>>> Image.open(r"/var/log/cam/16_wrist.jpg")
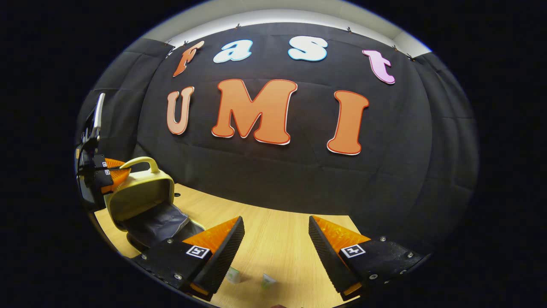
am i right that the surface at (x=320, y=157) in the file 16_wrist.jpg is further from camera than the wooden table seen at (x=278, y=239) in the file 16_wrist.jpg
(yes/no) yes
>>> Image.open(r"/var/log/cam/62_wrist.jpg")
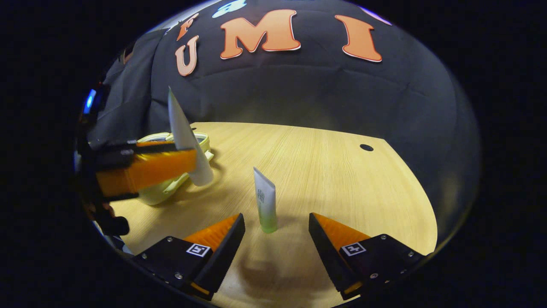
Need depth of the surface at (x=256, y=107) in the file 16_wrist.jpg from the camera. 523 mm
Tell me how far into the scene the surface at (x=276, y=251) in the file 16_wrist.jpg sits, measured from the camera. 364 mm
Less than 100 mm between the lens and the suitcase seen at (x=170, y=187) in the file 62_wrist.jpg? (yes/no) no
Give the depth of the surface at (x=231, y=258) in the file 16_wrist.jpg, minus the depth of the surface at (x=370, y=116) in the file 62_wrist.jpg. -343 mm
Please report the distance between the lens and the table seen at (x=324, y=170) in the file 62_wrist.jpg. 312 mm
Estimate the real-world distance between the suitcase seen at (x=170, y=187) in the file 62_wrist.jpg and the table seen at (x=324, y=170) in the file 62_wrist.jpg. 338 mm
